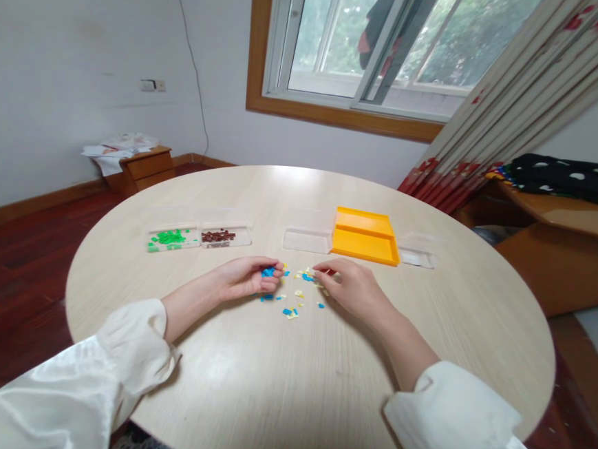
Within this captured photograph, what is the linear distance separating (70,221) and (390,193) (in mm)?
1875

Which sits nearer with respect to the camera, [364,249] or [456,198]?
[364,249]

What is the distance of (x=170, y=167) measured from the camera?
166.7cm

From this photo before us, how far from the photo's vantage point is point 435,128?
1.578m

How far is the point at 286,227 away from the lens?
1.563 feet

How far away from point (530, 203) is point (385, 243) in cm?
112.4

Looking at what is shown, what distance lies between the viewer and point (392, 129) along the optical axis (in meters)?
1.667

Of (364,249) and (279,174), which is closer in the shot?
(364,249)

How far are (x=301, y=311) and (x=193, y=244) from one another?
9.38 inches

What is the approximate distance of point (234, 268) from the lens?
10.49 inches

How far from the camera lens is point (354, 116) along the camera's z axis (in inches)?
63.09

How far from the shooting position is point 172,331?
8.43 inches

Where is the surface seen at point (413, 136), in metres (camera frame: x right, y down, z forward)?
(0.751, -0.787, 1.687)

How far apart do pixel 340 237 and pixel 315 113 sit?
1.620m

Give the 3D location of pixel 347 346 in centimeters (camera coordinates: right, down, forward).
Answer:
(6.0, 21.0, 29.0)

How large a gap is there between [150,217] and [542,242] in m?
1.413

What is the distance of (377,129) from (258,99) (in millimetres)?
924

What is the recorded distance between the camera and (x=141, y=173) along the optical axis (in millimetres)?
1428

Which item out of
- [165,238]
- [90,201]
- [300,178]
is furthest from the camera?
[90,201]

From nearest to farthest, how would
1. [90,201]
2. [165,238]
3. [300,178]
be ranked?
[165,238] → [300,178] → [90,201]

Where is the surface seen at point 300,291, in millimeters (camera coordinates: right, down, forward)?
(0, 140, 344)

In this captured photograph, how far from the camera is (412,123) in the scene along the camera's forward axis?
1556 millimetres

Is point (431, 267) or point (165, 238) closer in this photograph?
point (165, 238)
